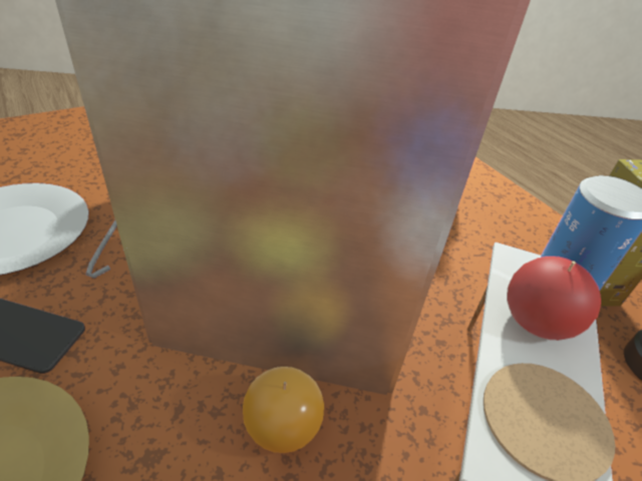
real distance point 415,412 to the coaster located at 548,423 - 17.0 centimetres
depth of the coaster located at 548,423 - 37.5 centimetres
farther object (the can located at 598,225 | point 390,386) - Point 390,386
point 320,368 distance to camera - 52.1 centimetres
more distant: point 415,412 or point 319,259 - Point 415,412
point 142,214 observed depth - 41.6 centimetres
point 165,185 depth - 38.9 centimetres
